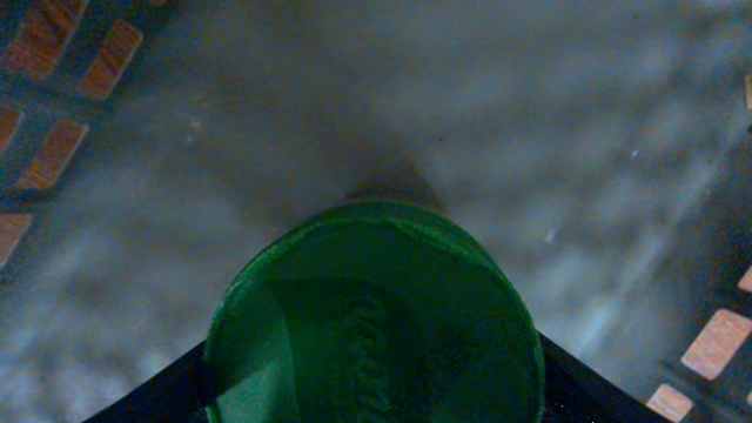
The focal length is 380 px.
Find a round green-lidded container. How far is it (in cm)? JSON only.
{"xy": [371, 329], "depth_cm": 7.2}
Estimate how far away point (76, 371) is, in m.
0.156
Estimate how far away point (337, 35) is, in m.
0.146
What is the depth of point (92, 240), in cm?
14.7
